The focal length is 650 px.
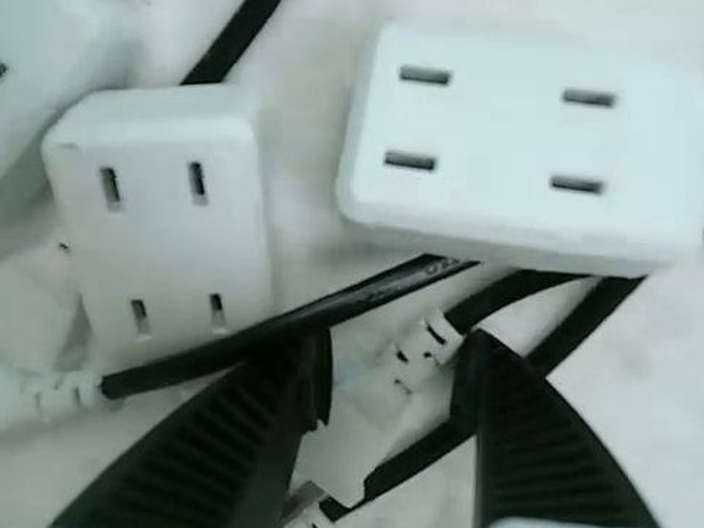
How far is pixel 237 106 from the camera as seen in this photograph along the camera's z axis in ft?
0.35

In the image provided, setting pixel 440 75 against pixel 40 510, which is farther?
pixel 40 510

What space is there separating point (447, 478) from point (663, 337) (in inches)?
1.97

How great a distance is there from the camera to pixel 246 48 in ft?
0.36

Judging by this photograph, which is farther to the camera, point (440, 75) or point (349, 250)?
point (349, 250)

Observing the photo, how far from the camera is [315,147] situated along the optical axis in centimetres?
11.6

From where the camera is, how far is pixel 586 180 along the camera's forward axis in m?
0.10

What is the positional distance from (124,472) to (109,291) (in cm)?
3.9

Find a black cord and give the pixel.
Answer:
(270, 326)

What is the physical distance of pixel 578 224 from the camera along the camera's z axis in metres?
0.10

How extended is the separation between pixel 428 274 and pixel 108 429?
7.8 centimetres

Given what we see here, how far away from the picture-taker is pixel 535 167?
98 mm

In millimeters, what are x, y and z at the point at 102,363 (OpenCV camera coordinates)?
(-49, 20, 129)

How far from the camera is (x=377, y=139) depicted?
0.10 meters

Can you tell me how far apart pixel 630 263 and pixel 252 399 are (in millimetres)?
63

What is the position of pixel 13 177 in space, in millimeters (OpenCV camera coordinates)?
(-61, -16, 118)

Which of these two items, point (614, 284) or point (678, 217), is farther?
point (614, 284)

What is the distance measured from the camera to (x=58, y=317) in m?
0.13
